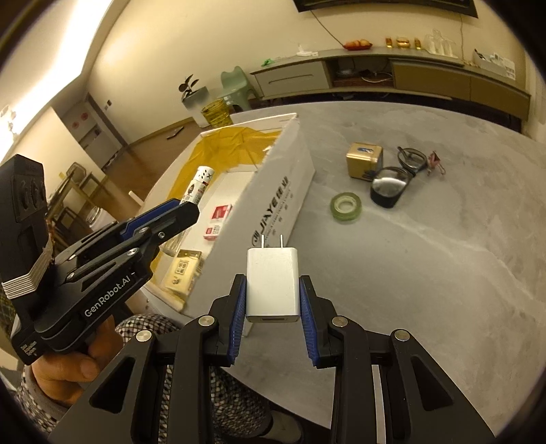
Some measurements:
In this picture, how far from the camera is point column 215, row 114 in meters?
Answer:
0.599 meters.
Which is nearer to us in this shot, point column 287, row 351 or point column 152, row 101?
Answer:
Point column 287, row 351.
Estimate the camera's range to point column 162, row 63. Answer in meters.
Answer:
1.843 meters.
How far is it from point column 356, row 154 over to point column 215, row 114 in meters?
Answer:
0.502 meters.
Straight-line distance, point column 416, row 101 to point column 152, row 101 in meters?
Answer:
3.520 meters.
